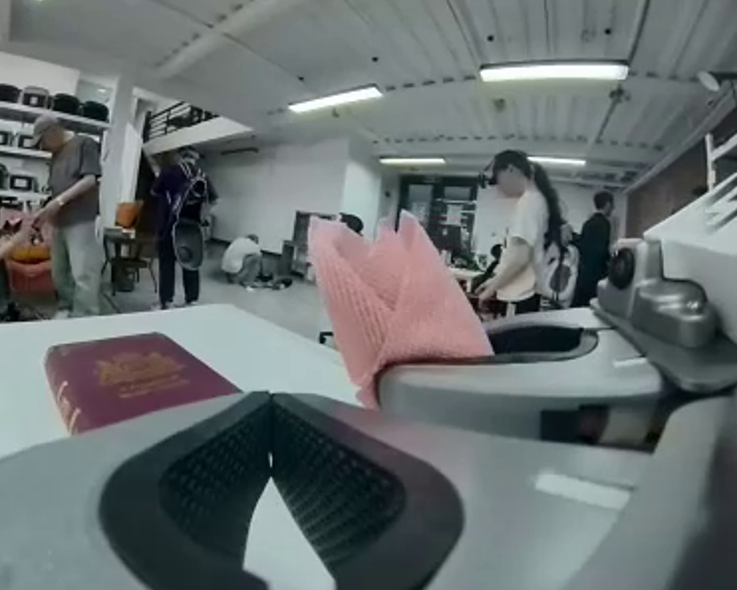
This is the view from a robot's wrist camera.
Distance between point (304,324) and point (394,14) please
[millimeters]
I get 3259 mm.
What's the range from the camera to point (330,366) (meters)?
About 0.579 m.
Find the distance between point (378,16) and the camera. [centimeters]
I'd say 214.9 cm.
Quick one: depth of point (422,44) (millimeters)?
Point (422,44) sits about 2581 mm away.
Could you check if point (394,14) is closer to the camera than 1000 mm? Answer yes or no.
no
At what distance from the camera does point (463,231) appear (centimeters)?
Roughly 599.8 cm from the viewpoint.
